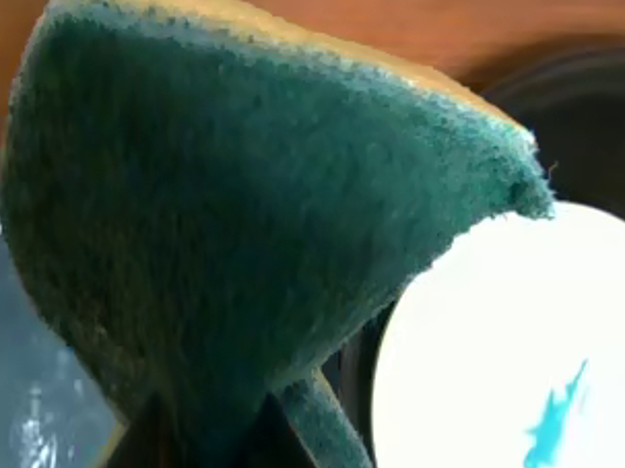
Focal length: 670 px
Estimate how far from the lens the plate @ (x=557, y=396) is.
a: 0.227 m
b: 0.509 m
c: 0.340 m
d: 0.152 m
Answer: c
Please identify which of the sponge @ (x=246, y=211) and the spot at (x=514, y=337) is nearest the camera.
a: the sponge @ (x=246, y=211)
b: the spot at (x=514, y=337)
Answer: a
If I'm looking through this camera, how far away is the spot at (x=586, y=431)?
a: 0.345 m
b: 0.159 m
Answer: a
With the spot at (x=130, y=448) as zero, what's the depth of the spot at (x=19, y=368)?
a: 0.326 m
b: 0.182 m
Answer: b
